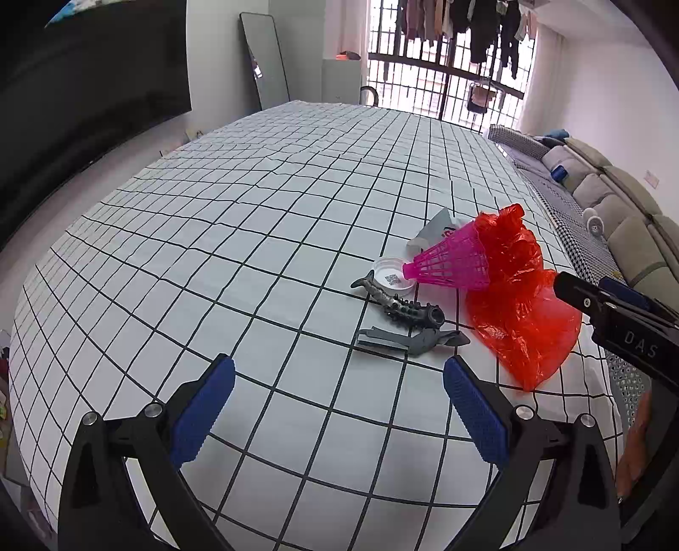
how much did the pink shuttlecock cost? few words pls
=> Can't tell from the photo.
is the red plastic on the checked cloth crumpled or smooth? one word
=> crumpled
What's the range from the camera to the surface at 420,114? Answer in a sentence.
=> Seen from the camera, the surface at 420,114 lies at a depth of 308.9 centimeters.
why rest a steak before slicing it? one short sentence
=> Resting helps the meat hold on to its juices when you cut it.
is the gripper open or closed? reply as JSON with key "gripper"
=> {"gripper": "open"}
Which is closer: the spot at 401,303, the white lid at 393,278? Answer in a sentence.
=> Depth-wise, of the spot at 401,303 and the white lid at 393,278, the nearer is the spot at 401,303.
